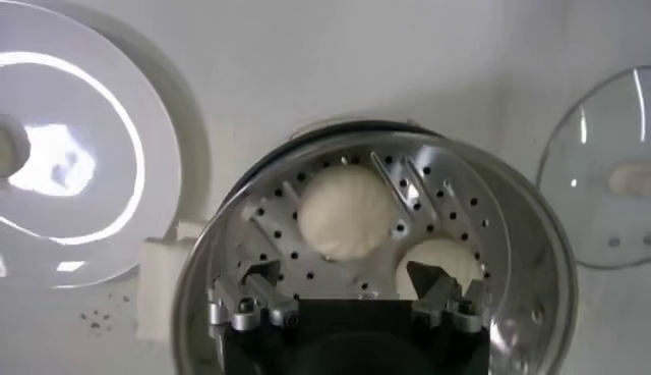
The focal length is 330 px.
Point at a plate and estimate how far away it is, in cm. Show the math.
Pixel: (92, 163)
Edge pixels: (90, 29), (90, 283)
Apparent size = 283 - 29 = 254 px
Real size ≈ 30.8 cm
Distance = focal length * real size / apparent size = 330 * 30.8 / 254 = 40.0 cm
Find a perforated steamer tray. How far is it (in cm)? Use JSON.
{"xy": [462, 202], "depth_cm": 30.0}
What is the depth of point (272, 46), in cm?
38.4
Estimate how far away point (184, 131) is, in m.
0.401
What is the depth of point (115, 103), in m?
0.377
